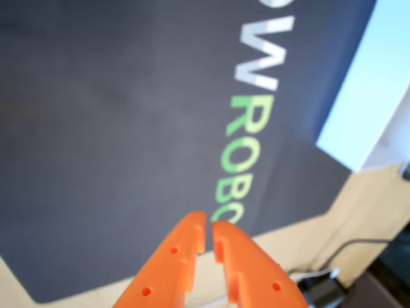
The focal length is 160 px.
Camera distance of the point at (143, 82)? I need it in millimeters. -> About 126mm.
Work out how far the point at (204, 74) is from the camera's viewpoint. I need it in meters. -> That's 0.138m.
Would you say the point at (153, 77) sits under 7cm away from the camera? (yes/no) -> No
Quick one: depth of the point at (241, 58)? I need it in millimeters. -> Its depth is about 142mm.
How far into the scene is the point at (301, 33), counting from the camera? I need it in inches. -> The camera is 5.9in from the point at (301, 33).
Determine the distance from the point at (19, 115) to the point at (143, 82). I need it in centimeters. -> Best guess: 9.0cm.
